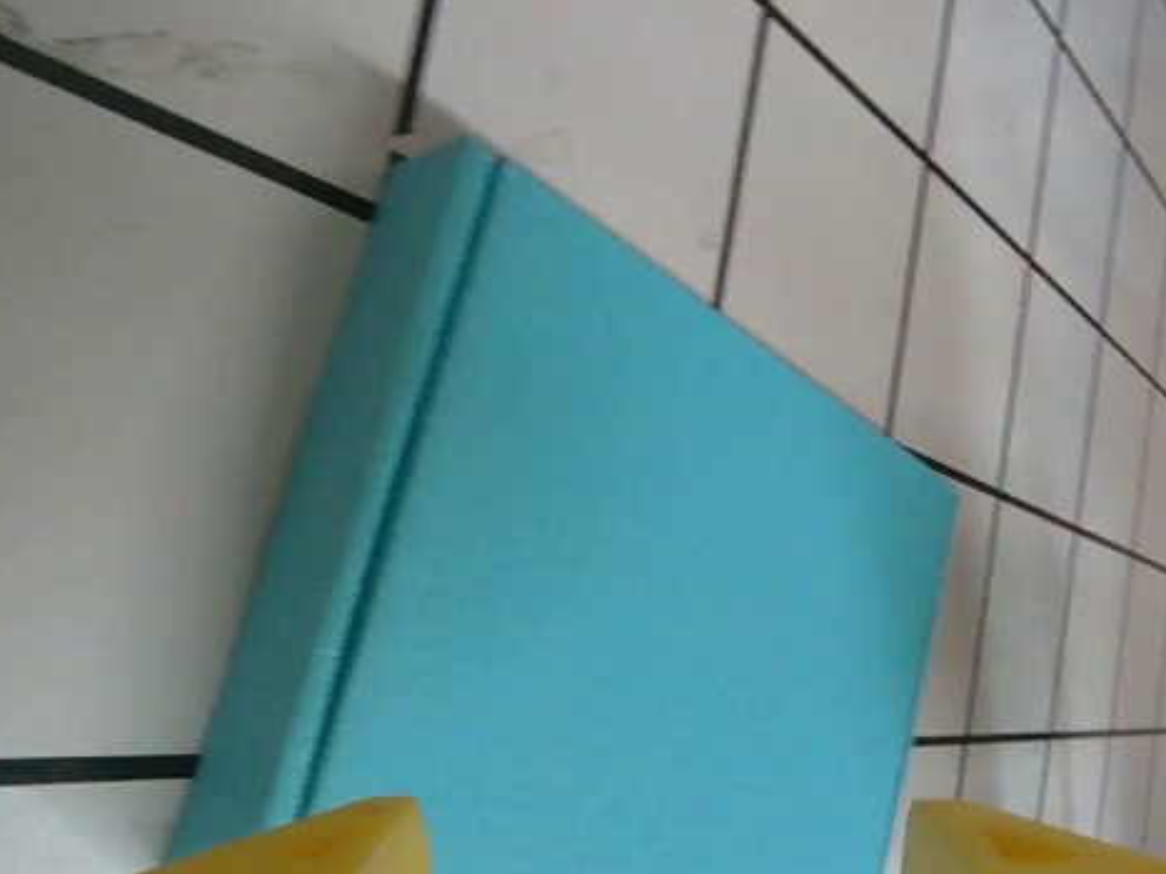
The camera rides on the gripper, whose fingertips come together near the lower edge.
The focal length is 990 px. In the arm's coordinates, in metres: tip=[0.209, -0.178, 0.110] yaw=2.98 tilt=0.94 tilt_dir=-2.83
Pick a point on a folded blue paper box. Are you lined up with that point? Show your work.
Folded blue paper box: at (602, 628)
Spot straight below the gripper: (175, 661)
Error right in the picture ≈ 0.069 m
Error up in the picture ≈ -0.002 m
Picture right, in the arm's axes = (cos(yaw), sin(yaw)) = (cos(2.98), sin(2.98)) = (-0.987, 0.161)
Picture up, in the arm's axes = (-sin(yaw), cos(yaw)) = (-0.161, -0.987)
Move = error right * picture right + error up * picture up = 0.069 * (-0.987, 0.161) + (-0.002) * (-0.161, -0.987) = (-0.068, 0.013) m
Target = tip + move = (0.209, -0.178) + (-0.068, 0.013) = (0.141, -0.165) m
Length of the move = sqrt((-0.068)^2 + 0.013^2) = 0.069 m
Lined up (within 0.02 m)? 0.069 >= 0.02, so no
